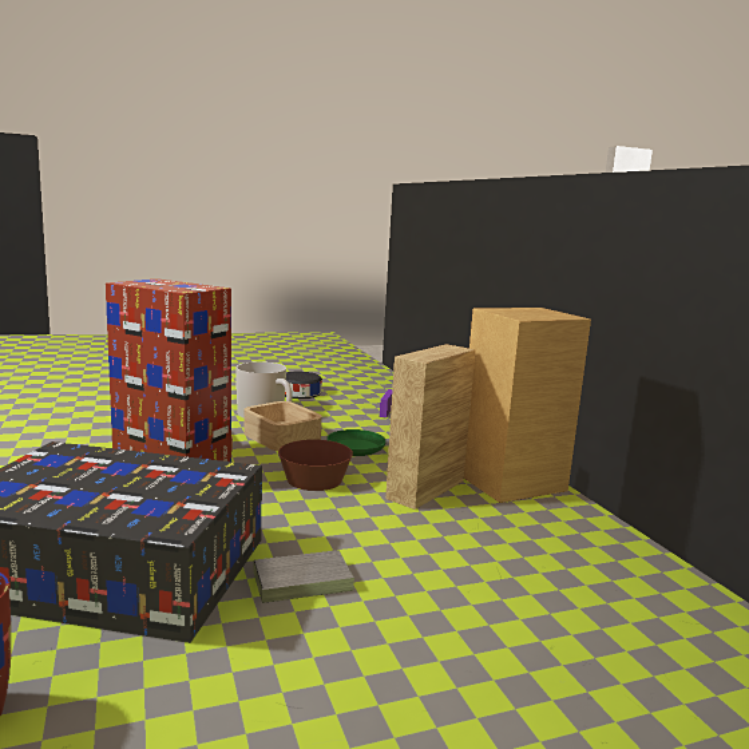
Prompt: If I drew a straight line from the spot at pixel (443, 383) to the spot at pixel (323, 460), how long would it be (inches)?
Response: 8.7 inches

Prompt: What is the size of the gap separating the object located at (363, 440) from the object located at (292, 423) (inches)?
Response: 0.5 inches

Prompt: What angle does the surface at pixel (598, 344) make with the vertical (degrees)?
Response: 0 deg

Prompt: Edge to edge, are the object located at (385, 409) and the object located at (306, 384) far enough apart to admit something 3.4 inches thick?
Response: Yes

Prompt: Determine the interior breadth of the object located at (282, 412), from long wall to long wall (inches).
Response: 2.9 inches

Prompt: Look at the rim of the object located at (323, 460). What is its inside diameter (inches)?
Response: 3.8 inches

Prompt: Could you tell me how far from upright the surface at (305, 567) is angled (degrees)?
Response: 90 deg

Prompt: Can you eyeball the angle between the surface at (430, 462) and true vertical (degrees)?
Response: 0 deg

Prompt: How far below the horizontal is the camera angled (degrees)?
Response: 14 deg

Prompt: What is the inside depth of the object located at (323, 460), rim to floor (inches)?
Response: 1.4 inches

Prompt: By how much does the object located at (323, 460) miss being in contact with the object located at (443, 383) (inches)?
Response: 2.3 inches

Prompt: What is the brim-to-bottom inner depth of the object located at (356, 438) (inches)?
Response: 0.5 inches

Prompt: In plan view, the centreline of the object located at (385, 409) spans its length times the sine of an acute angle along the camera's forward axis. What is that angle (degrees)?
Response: 78 deg

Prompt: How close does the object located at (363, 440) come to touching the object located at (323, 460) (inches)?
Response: 2.0 inches

